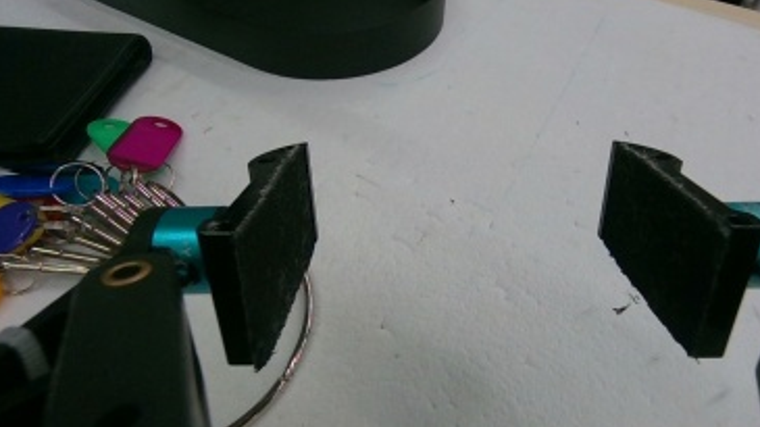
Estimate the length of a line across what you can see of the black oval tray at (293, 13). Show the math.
Physical span ≈ 20.4 cm
Edge pixels: (128, 13), (444, 13)
Span in pixels = 444 - 128 = 316 px
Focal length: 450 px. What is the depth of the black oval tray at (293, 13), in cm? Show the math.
Distance from the camera = focal length * physical span / span in pixels = 450 * 20.4 / 316 = 29.1 cm
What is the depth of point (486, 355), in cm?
15.9
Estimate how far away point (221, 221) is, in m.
0.076
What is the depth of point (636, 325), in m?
0.169
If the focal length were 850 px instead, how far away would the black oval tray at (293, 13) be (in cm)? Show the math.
Distance from the camera = focal length * physical span / span in pixels = 850 * 20.4 / 316 = 54.9 cm
